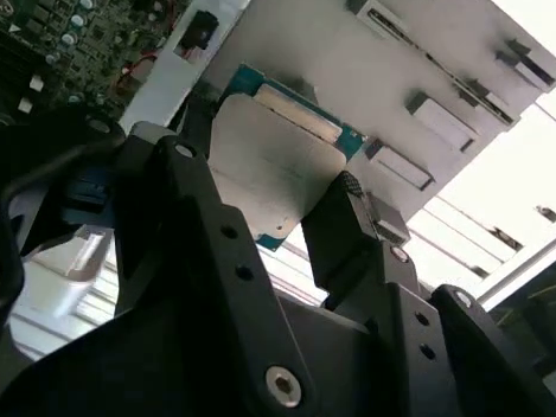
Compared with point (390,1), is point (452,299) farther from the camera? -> no
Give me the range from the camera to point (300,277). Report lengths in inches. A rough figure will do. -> 18 inches
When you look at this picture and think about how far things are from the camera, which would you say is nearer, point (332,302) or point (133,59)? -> point (332,302)
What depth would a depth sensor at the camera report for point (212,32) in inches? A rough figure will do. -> 7 inches
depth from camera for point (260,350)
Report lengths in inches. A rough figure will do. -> 3 inches
